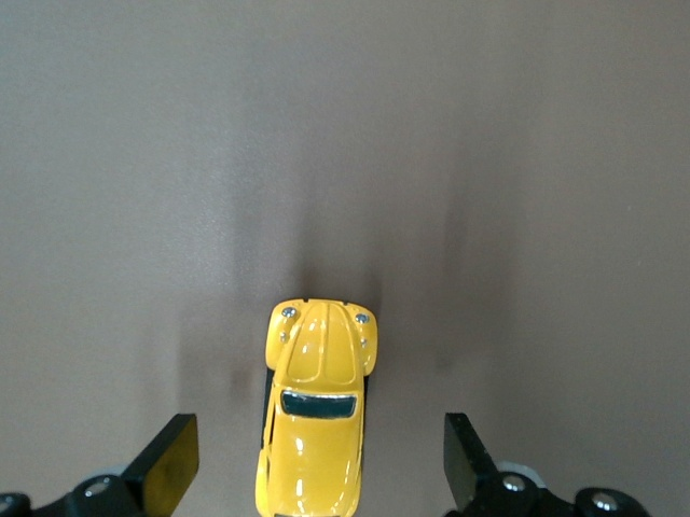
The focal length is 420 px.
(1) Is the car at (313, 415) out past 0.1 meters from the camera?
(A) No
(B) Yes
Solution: B
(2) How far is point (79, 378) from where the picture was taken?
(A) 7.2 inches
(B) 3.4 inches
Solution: A
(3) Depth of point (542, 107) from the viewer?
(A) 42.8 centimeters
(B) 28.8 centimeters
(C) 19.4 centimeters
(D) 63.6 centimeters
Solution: C
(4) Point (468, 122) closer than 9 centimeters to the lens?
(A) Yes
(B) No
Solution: B
